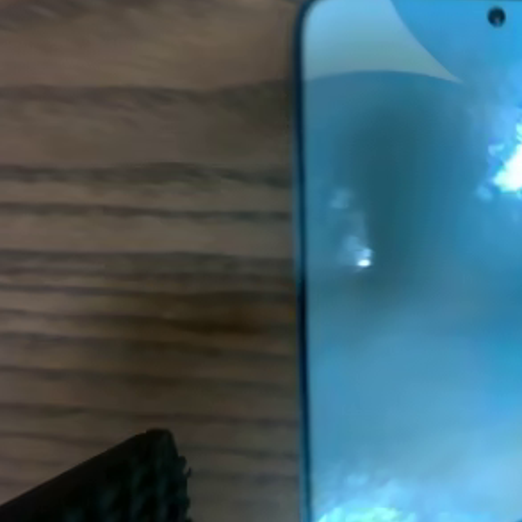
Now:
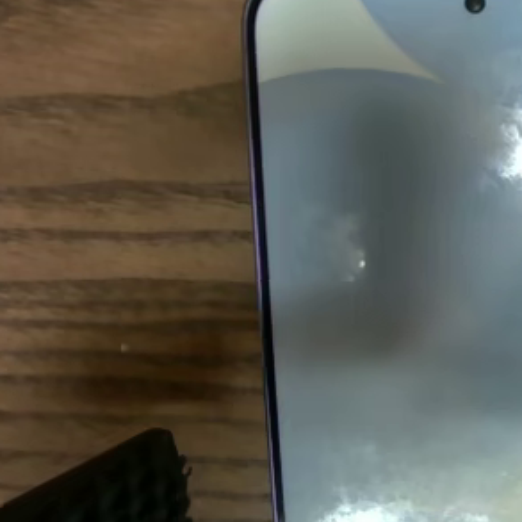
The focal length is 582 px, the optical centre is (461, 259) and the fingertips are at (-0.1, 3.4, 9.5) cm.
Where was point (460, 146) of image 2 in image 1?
[478, 142]
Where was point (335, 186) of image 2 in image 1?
[366, 172]
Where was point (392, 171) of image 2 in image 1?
[418, 162]
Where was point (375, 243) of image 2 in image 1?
[399, 225]
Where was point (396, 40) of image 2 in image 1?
[426, 46]
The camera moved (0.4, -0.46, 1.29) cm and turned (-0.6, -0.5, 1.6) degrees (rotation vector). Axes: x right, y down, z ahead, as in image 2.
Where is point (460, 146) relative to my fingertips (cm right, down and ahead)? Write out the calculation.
Match in image 1: (478, 142)
Lens distortion: small
Without the rotation = (478, 142) rotated by (0.6, 0.5, -1.6) degrees = (480, 135)
Parallax in x = 480 − 460 = 20 px
Pixels from centre = 480 − 461 = 19 px
Depth = (focal length × move right − pixels from centre × move ahead) / parallax = (582 × 0.4 − 19 × 1.29) / 20 = (232.8 − 24.51) / 20 = 208.29 / 20 = 10.4 cm
Right of the camera = (x − centre x) × depth / focal length = (460 − 461) × 10.4 / 582 = 0.0 cm
Down from the camera = (y − centre y) × depth / focal length = (146 − 259) × 10.4 / 582 = -2.0 cm
From the fingertips = (right, down, depth) − fingertips = (0.0, -2.0, 10.4) − (-0.1, 3.4, 9.5) = (0.1, -5.4, 0.9) cm
Is that point where the fingertips would close? no
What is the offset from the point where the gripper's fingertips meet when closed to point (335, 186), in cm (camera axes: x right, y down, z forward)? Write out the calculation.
Match in image 1: (366, 172)
Lens distortion: small
Without the rotation = (366, 172) rotated by (0.6, 0.5, -1.6) degrees = (369, 169)
Parallax in x = 369 − 335 = 34 px
Pixels from centre = 369 − 461 = -92 px
Depth = (focal length × move right − pixels from centre × move ahead) / parallax = (582 × 0.4 − (-92) × 1.29) / 34 = (232.8 − (-118.68)) / 34 = 351.48 / 34 = 10.3 cm
Right of the camera = (x − centre x) × depth / focal length = (335 − 461) × 10.3 / 582 = -2.2 cm
Down from the camera = (y − centre y) × depth / focal length = (186 − 259) × 10.3 / 582 = -1.3 cm
From the fingertips = (right, down, depth) − fingertips = (-2.2, -1.3, 10.3) − (-0.1, 3.4, 9.5) = (-2.1, -4.7, 0.8) cm
Is that point where the fingertips would close? no
